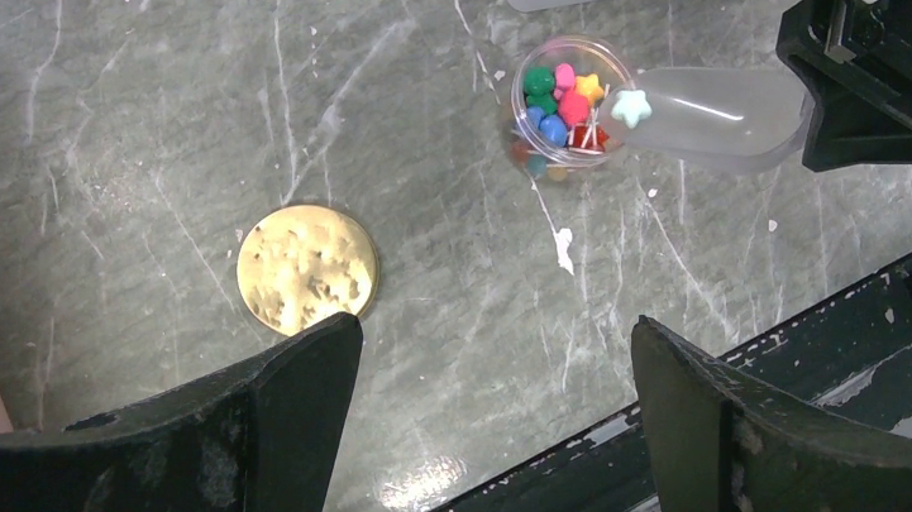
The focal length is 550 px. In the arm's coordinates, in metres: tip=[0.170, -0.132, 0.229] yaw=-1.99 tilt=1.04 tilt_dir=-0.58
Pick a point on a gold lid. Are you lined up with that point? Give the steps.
Gold lid: at (306, 256)
Going straight down, the gripper lands at: (421, 328)
Gap right in the image ≈ -0.073 m
Gap up in the image ≈ 0.043 m
Image right, in the arm's axes = (cos(yaw), sin(yaw)) = (cos(-1.99), sin(-1.99)) = (-0.407, -0.913)
Image up, in the arm's axes = (-sin(yaw), cos(yaw)) = (0.913, -0.407)
Move = gap right * image right + gap up * image up = -0.073 * (-0.407, -0.913) + 0.043 * (0.913, -0.407) = (0.069, 0.049) m
Target = tip + move = (0.170, -0.132) + (0.069, 0.049) = (0.239, -0.083) m
Distance to move = sqrt(0.069^2 + 0.049^2) = 0.085 m
Lined up (within 0.02 m)? 0.085 >= 0.02, so no
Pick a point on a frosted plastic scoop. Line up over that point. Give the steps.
Frosted plastic scoop: at (731, 114)
Going straight down, the gripper lands at: (421, 328)
Gap right in the image ≈ 0.156 m
Gap up in the image ≈ 0.119 m
Image right, in the arm's axes = (cos(yaw), sin(yaw)) = (cos(-1.99), sin(-1.99)) = (-0.407, -0.913)
Image up, in the arm's axes = (-sin(yaw), cos(yaw)) = (0.913, -0.407)
Move = gap right * image right + gap up * image up = 0.156 * (-0.407, -0.913) + 0.119 * (0.913, -0.407) = (0.045, -0.191) m
Target = tip + move = (0.170, -0.132) + (0.045, -0.191) = (0.215, -0.323) m
Distance to move = sqrt(0.045^2 + (-0.191)^2) = 0.196 m
Lined up already (within 0.02 m)? 0.196 >= 0.02, so no
